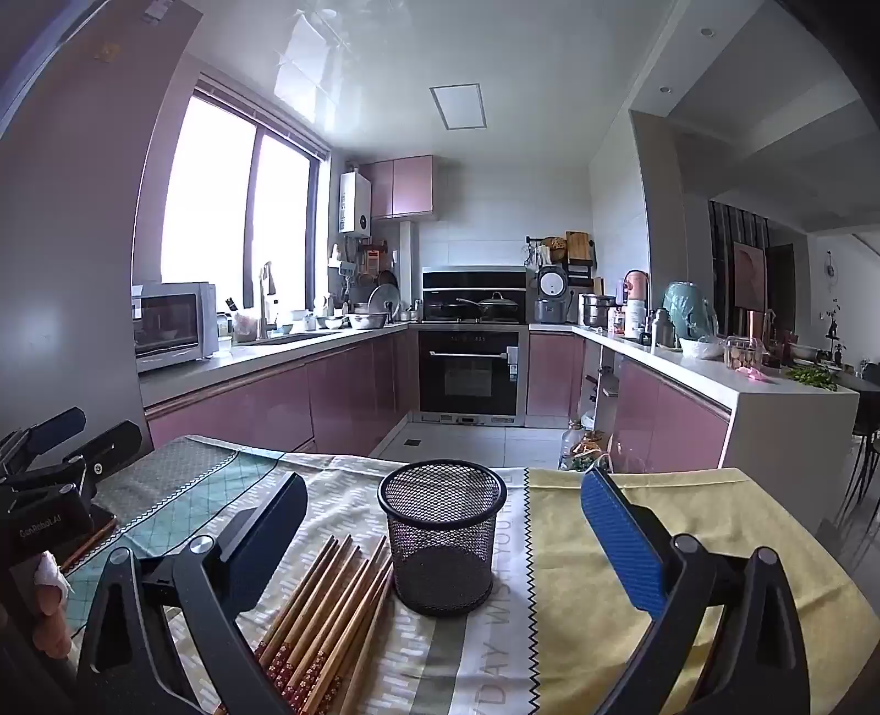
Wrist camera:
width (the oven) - 3 ft.
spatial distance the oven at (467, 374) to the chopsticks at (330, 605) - 8 ft.
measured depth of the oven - 8 ft.
